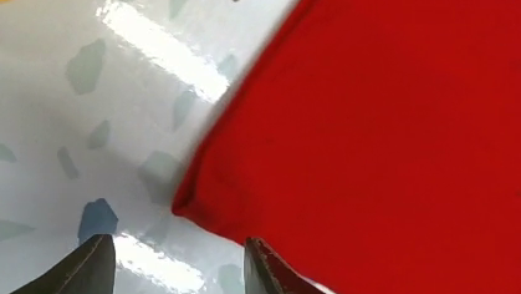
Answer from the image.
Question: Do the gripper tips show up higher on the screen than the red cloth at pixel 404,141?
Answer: No.

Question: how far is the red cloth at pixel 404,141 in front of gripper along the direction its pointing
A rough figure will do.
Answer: Still 2 in.

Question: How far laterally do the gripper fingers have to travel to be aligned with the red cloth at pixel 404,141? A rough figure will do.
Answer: From here, 3 in right.

